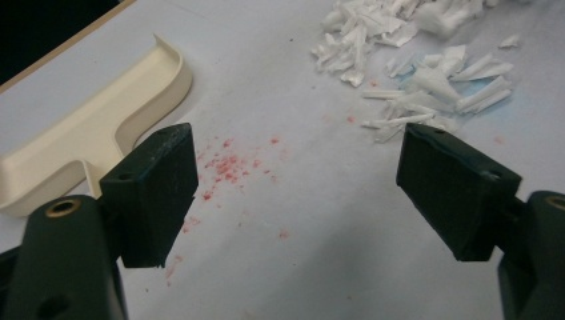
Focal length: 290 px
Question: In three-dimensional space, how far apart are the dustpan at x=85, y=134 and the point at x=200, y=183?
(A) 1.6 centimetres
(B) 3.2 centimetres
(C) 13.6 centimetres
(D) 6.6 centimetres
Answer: (C)

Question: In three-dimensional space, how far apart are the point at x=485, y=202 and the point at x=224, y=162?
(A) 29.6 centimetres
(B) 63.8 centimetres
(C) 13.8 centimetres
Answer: (C)

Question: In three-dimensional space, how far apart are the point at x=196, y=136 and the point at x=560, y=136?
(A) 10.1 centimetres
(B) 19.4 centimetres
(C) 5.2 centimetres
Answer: (B)

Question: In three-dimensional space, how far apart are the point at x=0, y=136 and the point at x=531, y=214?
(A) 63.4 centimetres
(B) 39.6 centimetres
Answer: (B)

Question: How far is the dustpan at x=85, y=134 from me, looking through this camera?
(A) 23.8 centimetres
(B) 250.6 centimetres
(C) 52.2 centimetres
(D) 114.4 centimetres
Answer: (A)

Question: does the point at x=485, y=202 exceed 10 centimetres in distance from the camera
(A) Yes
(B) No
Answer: (B)

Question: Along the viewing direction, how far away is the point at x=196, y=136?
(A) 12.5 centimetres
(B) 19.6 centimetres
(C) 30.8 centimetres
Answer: (B)

